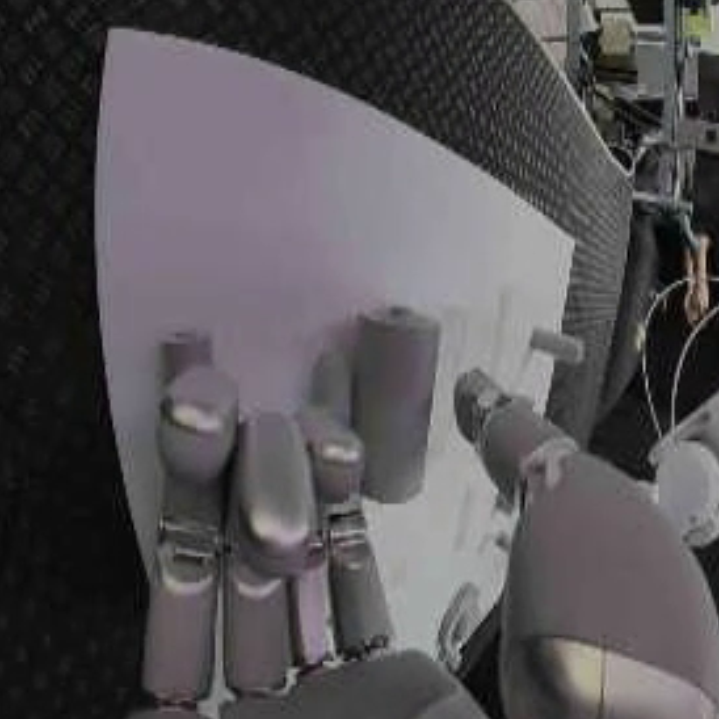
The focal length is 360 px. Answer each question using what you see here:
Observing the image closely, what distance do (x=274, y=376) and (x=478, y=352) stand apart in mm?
145

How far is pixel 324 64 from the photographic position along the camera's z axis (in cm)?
12.0

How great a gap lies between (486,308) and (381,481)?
0.421 ft

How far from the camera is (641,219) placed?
3.572ft

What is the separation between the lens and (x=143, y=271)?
95mm

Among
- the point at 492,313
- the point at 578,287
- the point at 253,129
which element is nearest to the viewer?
the point at 253,129

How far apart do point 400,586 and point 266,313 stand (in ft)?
0.563

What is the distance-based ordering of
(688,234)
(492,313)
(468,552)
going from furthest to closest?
(688,234) > (468,552) > (492,313)

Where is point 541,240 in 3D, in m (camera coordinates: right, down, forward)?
(0.149, -0.086, 0.269)

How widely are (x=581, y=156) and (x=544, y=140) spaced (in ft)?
0.361

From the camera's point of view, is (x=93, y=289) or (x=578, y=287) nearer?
(x=93, y=289)

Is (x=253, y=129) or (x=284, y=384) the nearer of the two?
(x=253, y=129)

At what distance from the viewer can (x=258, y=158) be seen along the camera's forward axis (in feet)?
0.369

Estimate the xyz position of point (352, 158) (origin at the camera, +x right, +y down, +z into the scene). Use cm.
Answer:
(-0.4, -6.5, 13.7)

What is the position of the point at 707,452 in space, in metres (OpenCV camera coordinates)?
(0.369, 0.060, 0.254)

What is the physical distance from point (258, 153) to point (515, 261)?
19.6cm

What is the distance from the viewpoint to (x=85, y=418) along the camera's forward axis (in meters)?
0.089

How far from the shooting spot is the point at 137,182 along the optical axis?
89mm

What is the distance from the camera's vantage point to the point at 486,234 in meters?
0.210

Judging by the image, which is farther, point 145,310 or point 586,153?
point 586,153

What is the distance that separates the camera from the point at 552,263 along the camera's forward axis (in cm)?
29.4

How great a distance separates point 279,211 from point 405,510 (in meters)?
0.149

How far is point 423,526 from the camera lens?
21.9 cm
